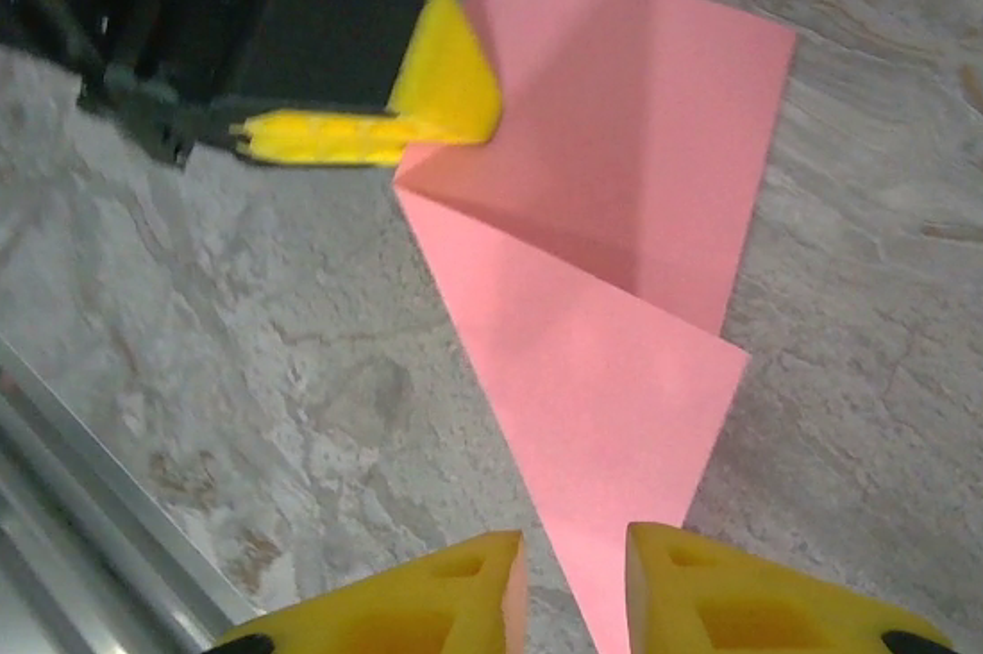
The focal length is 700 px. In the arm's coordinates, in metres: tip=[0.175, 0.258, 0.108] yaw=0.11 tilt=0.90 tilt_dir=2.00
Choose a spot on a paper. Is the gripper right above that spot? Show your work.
Paper: at (579, 238)
Where the gripper would land: (716, 572)
Error right in the picture ≈ -0.026 m
Error up in the picture ≈ 0.089 m
Picture right, in the arm's axes = (cos(yaw), sin(yaw)) = (cos(0.11), sin(0.11)) = (0.994, 0.110)
Picture up, in the arm's axes = (-sin(yaw), cos(yaw)) = (-0.110, 0.994)
Move = error right * picture right + error up * picture up = -0.026 * (0.994, 0.110) + 0.089 * (-0.110, 0.994) = (-0.036, 0.086) m
Goal = tip + move = (0.175, 0.258) + (-0.036, 0.086) = (0.139, 0.344) m
Distance to move = sqrt((-0.036)^2 + 0.086^2) = 0.093 m
Lined up (within 0.02 m)? 0.093 >= 0.02, so no
